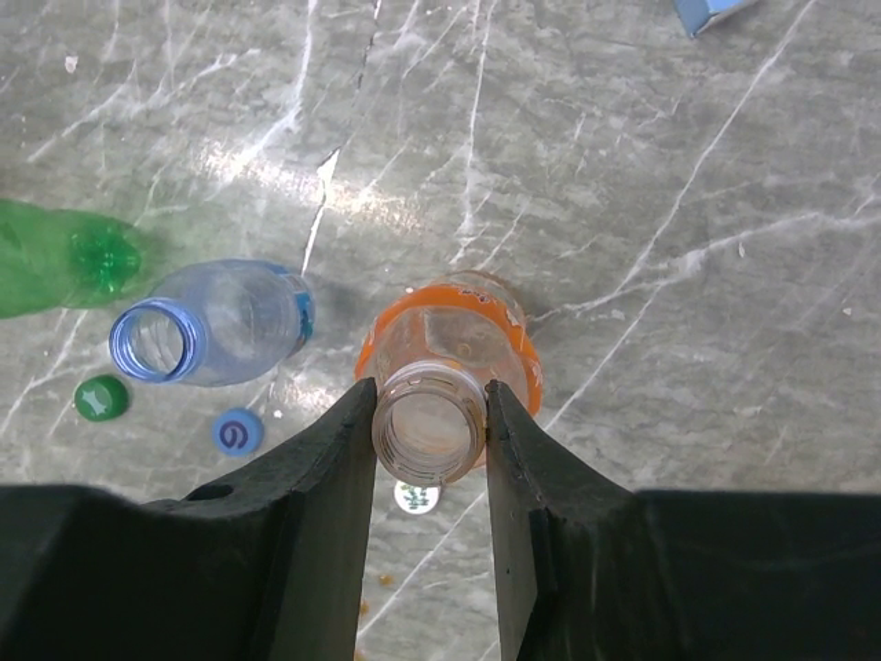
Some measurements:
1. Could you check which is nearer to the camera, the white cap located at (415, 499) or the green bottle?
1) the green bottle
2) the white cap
1
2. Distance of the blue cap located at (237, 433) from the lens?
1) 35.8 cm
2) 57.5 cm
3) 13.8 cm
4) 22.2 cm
1
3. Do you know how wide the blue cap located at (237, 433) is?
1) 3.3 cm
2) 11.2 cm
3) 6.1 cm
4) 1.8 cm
1
